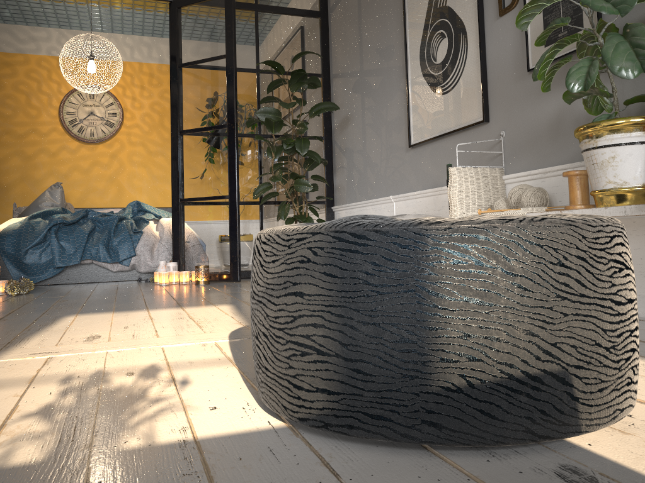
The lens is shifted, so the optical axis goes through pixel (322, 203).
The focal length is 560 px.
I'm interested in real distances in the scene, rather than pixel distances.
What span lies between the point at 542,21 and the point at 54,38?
6.15m

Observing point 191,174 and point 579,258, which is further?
point 191,174

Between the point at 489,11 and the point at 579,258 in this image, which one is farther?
the point at 489,11

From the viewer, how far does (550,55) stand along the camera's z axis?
6.09ft

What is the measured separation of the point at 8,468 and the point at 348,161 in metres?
3.98

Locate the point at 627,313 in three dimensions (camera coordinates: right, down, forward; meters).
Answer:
(0.48, 0.17, 0.88)

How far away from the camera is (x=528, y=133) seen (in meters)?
2.58

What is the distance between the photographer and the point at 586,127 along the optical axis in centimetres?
182

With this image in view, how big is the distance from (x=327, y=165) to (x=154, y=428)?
4105 mm

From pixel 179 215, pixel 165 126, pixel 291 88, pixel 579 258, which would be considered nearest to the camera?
pixel 579 258

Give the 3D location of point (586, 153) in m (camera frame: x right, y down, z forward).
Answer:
(0.88, -0.17, 1.86)

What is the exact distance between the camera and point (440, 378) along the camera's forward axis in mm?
776

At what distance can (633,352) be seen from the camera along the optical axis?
2.94 ft

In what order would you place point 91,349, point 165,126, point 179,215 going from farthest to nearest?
point 165,126 → point 179,215 → point 91,349

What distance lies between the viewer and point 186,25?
14.9 ft

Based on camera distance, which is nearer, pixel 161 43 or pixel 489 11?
pixel 489 11

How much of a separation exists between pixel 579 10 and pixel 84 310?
8.58 feet

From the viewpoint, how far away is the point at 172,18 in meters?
4.61

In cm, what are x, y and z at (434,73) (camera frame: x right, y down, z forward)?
(67, -77, 332)

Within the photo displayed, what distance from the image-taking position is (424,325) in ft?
2.56

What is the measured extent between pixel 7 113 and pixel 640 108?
6.66 meters

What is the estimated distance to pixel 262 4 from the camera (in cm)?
488

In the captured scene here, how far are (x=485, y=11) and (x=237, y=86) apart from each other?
8.05ft
